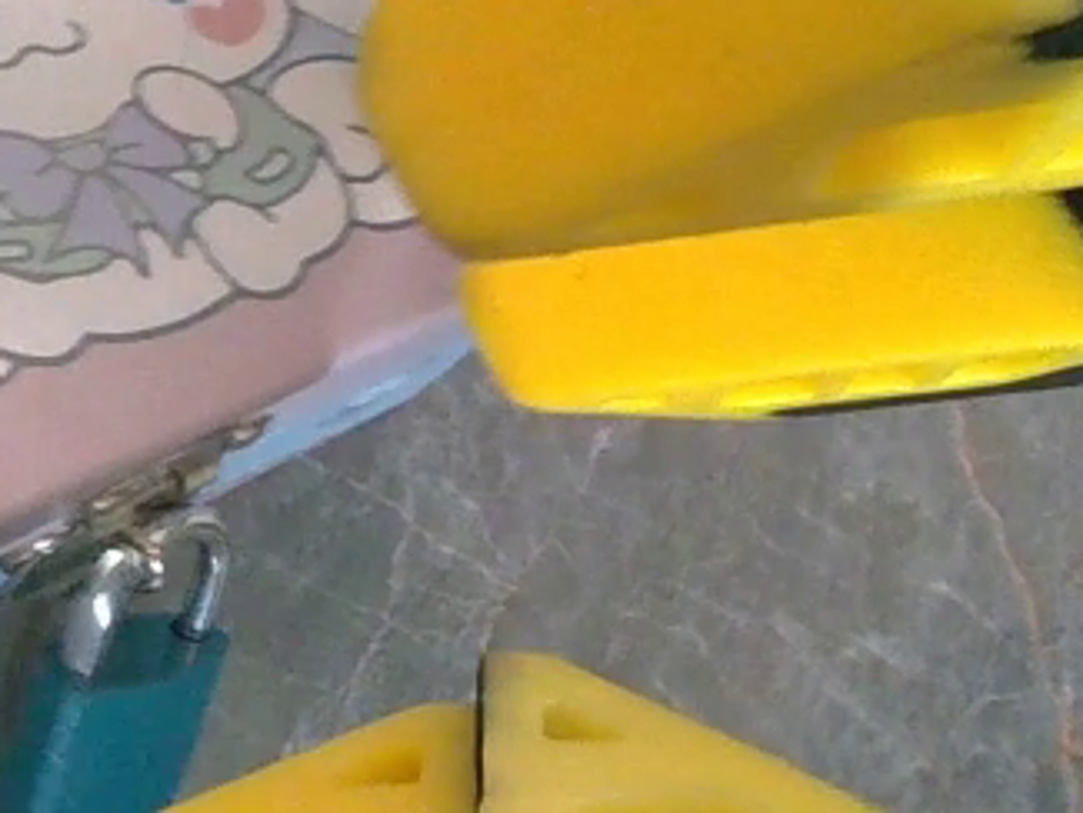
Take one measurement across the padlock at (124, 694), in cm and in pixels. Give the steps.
Actual size ~ 2.1 cm
Edges: (37, 663), (202, 723)
Apparent size = sqrt((202 - 37)**2 + (723 - 663)**2) = 176 px
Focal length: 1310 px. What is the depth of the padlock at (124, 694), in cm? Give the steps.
Distance from the camera = focal length * actual size / apparent size = 1310 * 2.1 / 176 = 15.6 cm
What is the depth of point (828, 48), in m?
0.061
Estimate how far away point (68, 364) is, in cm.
11.3
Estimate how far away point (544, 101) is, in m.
0.076
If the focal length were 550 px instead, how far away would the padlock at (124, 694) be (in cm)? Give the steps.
Distance from the camera = focal length * actual size / apparent size = 550 * 2.1 / 176 = 6.6 cm
